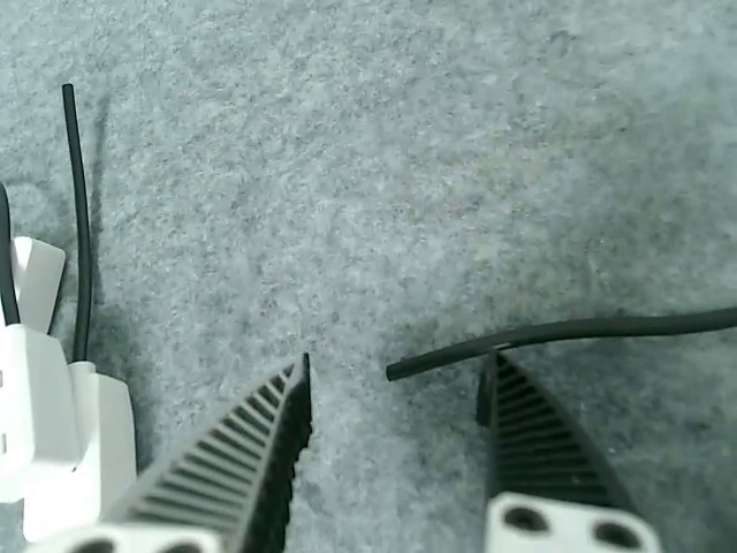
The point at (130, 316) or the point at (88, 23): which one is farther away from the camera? the point at (88, 23)
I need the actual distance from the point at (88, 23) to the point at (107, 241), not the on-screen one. 0.135 m
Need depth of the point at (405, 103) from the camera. 0.199 m
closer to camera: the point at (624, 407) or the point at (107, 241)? the point at (624, 407)
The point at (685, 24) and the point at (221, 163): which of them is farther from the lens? the point at (221, 163)
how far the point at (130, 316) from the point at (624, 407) 0.176 m
